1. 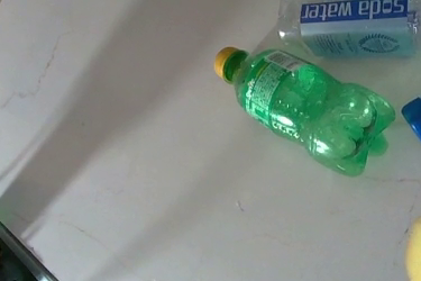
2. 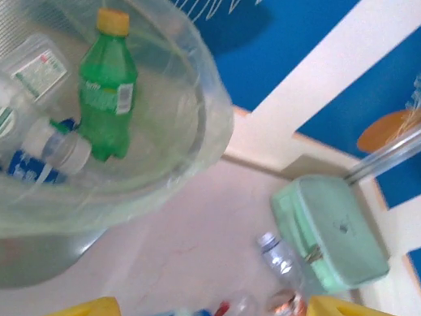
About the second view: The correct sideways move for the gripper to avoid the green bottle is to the right.
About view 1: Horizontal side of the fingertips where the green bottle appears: right
